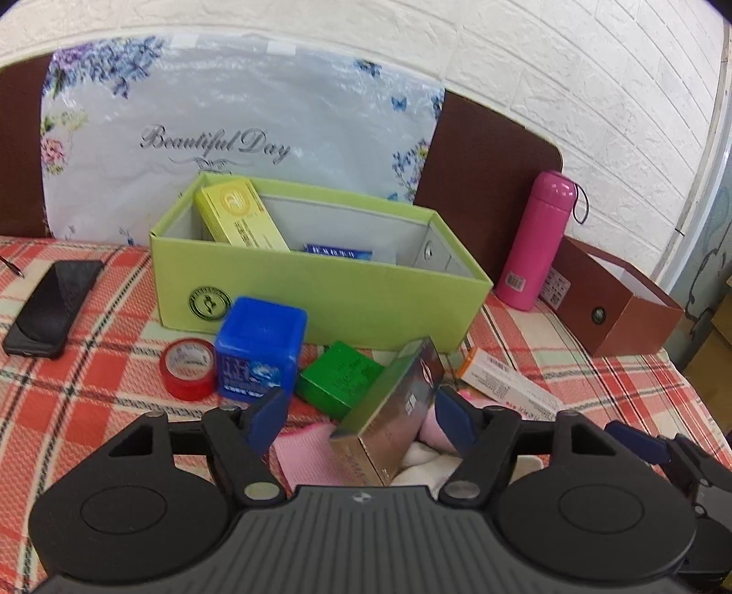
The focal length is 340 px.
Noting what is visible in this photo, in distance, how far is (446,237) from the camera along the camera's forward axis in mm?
364

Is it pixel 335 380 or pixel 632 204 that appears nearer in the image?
pixel 335 380

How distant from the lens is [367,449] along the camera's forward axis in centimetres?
16.7

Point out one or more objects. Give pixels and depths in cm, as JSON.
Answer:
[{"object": "green box", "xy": [320, 293], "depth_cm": 25.6}, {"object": "plaid cloth", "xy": [92, 402], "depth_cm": 18.0}, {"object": "shiny carton", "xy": [394, 411], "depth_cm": 19.9}]

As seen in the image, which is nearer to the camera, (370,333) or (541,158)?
(370,333)

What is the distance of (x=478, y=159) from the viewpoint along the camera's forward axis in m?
0.380

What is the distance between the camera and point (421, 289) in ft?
0.885

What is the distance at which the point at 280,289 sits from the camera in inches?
9.79

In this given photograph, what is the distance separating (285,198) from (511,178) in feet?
0.962

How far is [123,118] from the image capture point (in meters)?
0.262

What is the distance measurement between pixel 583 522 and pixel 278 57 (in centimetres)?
39.5

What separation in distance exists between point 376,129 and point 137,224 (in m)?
0.306

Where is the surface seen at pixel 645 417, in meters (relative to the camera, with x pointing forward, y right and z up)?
(0.333, 0.396, -0.151)

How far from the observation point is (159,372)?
224mm

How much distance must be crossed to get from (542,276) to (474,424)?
1.316ft

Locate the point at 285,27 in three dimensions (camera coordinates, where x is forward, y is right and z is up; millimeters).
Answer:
(267, -82, 305)

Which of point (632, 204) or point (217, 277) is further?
point (632, 204)

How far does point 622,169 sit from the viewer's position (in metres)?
0.437
